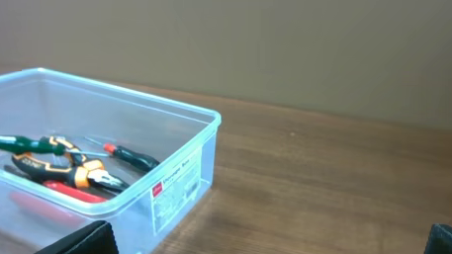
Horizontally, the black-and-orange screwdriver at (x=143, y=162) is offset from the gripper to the left.
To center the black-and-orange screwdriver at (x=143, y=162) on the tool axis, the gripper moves 16.5 centimetres left and 14.6 centimetres down.
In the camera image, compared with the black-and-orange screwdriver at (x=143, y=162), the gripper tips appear lower.
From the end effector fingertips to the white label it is 23.7 centimetres.
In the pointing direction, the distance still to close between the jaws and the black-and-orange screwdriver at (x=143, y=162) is 27.6 centimetres.
